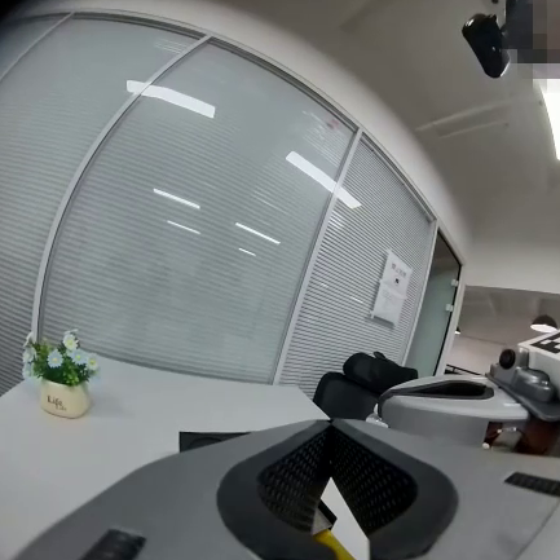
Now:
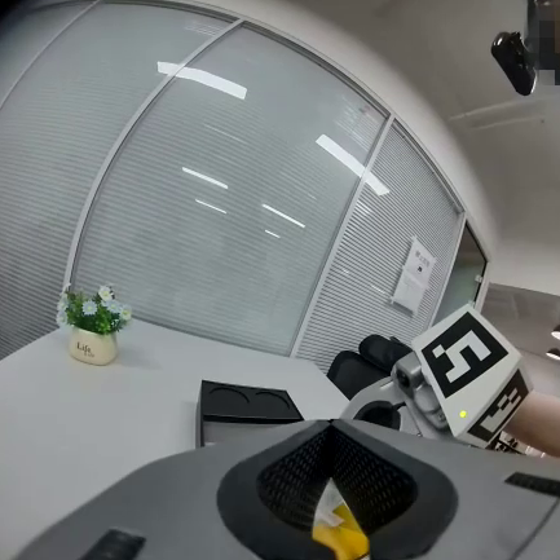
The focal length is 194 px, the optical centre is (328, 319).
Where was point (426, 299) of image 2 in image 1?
[405, 309]
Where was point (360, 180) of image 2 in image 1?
[332, 195]
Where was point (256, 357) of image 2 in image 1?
[238, 385]
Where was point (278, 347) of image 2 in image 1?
[260, 374]
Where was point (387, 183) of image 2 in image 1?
[358, 196]
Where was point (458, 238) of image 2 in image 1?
[432, 246]
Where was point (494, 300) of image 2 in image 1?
[471, 300]
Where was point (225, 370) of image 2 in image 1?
[204, 410]
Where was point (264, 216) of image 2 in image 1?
[237, 236]
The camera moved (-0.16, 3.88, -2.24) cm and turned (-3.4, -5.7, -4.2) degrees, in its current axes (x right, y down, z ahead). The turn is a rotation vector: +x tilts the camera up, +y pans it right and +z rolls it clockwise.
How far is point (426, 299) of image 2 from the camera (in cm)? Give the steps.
Same point in image 1: (405, 309)
Lens distortion: small
Corrected for the turn = (405, 309) rotated by (3.4, 5.7, 4.2) degrees = (430, 303)
Disparity in x = 430 − 426 = 4 px, too small to triangulate
Estimated depth ≈ 152.1 cm
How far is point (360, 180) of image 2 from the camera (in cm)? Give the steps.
Same point in image 1: (332, 195)
Lens distortion: too large to triangulate
Estimated depth ≈ 97.3 cm
